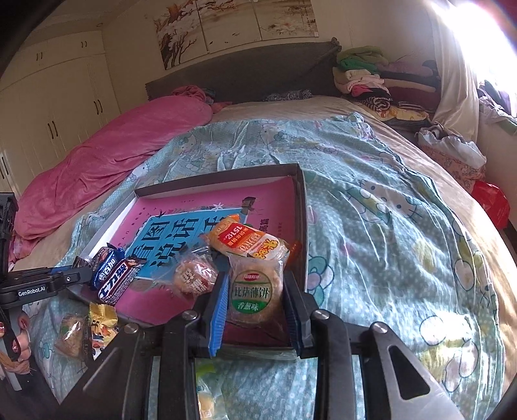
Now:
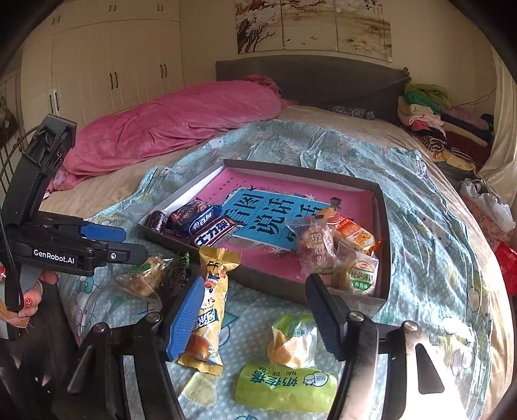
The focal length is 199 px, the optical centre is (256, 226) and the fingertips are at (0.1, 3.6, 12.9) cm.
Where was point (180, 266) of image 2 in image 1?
[86, 325]
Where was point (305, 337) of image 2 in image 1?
[202, 394]
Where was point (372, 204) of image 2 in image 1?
[295, 191]
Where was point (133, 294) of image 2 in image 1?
[67, 355]
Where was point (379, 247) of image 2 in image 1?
[297, 252]
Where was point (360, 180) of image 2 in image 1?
[277, 166]
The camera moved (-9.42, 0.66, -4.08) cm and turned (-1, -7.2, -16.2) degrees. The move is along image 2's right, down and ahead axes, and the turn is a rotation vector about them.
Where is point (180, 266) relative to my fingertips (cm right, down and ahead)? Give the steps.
Match in image 1: (86, 325)
Lens distortion: too large to triangulate
Depth by eye ≈ 18.3 cm
Right of the camera ≈ -7.4 cm
Down from the camera ≈ 4.0 cm
Offset = (right, down, depth) - fingertips = (-7.4, 4.0, 18.3) - (0.1, 3.6, 12.9) = (-7.5, 0.4, 5.4) cm
Between the fingers? no
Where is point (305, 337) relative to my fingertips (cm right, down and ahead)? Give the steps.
Match in image 1: (202, 394)
Lens distortion: too large to triangulate
Depth by eye ≈ 14.1 cm
Right of the camera ≈ 4.0 cm
Down from the camera ≈ 9.1 cm
Offset = (right, down, depth) - fingertips = (4.0, 9.1, 14.1) - (0.1, 3.6, 12.9) = (3.9, 5.5, 1.2) cm
Between the fingers? no
